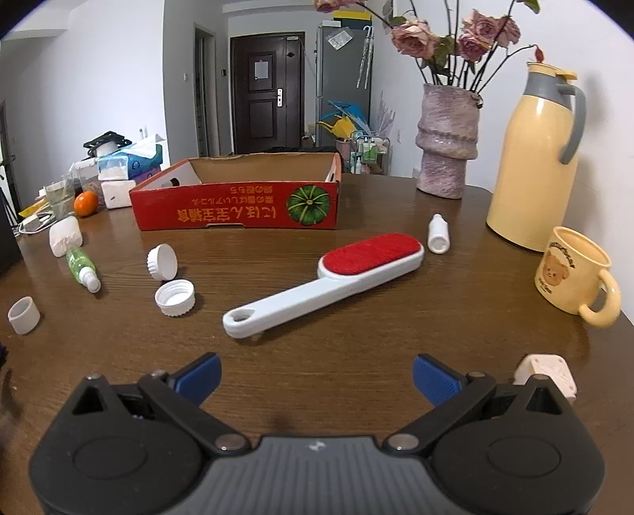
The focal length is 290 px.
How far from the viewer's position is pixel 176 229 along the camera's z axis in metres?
0.42

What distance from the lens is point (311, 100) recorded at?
4003 millimetres

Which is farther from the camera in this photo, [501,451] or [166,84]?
[166,84]

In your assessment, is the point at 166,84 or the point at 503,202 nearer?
the point at 503,202

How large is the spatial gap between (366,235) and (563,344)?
0.29 metres

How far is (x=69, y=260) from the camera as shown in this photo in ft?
0.98

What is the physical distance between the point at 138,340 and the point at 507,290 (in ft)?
1.32

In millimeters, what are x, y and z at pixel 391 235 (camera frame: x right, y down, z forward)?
(86, -60, 337)

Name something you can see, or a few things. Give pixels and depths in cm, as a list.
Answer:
- yellow mug (571, 271): 24.6 cm
- dark door (267, 92): 390.6 cm
- tall yellow jug (532, 158): 32.8 cm
- purple vase (445, 143): 49.5 cm

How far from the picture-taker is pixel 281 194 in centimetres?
38.2

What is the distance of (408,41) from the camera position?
0.32m

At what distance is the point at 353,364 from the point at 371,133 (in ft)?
7.48

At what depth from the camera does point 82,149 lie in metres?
2.19

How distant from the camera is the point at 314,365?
22.2 centimetres

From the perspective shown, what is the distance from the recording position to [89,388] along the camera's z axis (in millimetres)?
64

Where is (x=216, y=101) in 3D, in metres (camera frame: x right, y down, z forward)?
(-1.453, -2.641, 3.431)

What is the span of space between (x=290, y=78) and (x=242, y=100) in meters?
0.84

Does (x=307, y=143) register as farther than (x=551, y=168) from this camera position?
Yes
